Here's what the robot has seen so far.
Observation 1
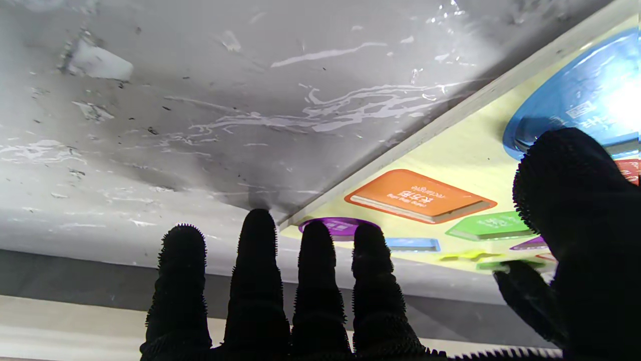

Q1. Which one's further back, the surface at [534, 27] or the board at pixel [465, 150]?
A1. the board at pixel [465, 150]

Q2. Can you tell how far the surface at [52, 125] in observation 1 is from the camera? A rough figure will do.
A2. approx. 94 mm

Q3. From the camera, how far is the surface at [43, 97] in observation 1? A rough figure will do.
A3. approx. 81 mm

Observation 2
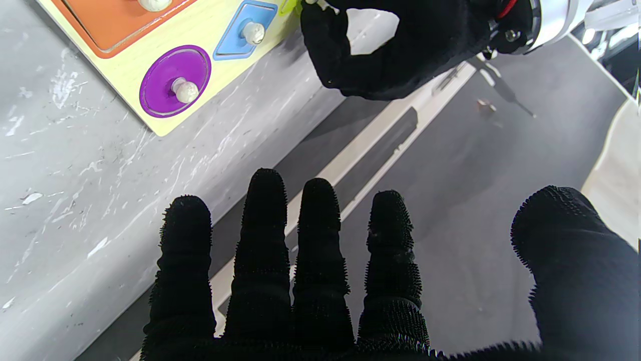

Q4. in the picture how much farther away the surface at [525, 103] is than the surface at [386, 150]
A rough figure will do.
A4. approx. 136 mm

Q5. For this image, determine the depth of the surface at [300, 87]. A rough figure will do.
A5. approx. 346 mm

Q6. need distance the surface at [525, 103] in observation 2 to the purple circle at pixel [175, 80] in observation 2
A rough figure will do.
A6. approx. 888 mm

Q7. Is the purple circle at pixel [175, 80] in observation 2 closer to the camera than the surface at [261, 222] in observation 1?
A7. no

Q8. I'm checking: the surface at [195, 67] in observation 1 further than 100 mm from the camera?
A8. no

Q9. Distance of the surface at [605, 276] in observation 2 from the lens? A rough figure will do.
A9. approx. 61 mm

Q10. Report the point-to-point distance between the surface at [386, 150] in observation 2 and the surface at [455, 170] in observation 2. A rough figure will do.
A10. approx. 176 mm

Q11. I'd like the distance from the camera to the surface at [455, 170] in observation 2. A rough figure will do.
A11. approx. 636 mm

